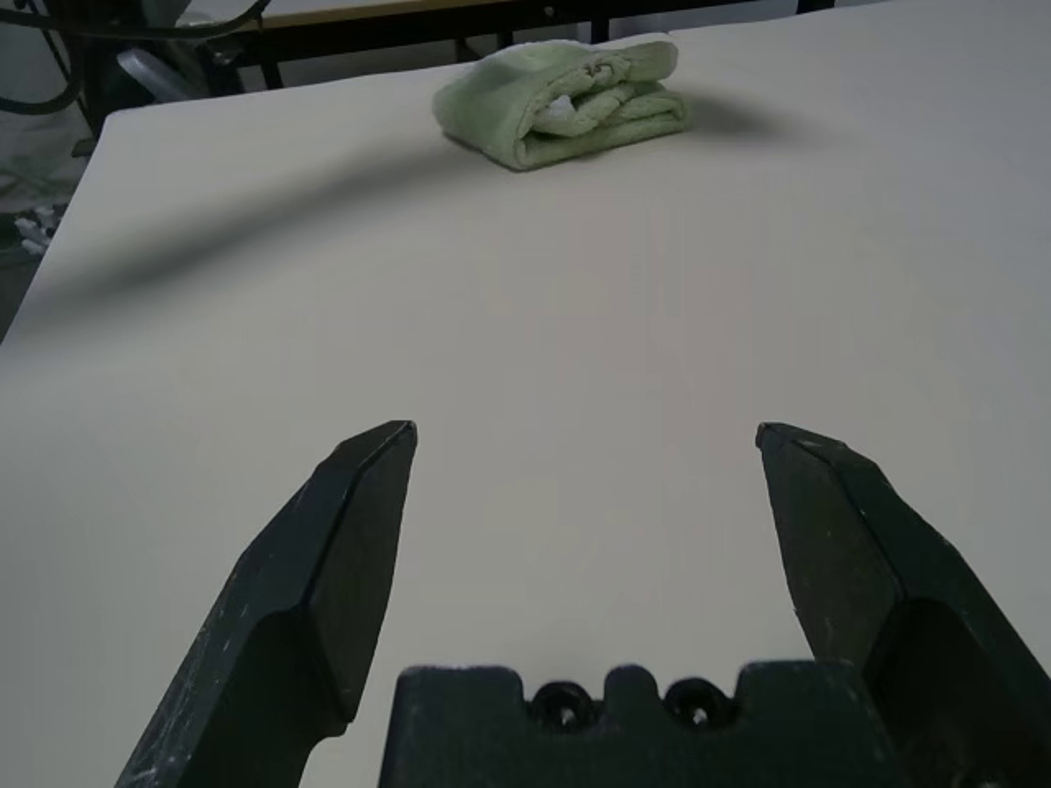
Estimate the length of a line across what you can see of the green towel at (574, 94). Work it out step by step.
Real size: about 18.3 cm
Opposite edges: (443, 128), (672, 69)
Apparent size = sqrt((672 - 443)^2 + (128 - 69)^2) = 236 px
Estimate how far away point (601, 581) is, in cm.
20.0
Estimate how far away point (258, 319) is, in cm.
31.8
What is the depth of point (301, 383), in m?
0.278
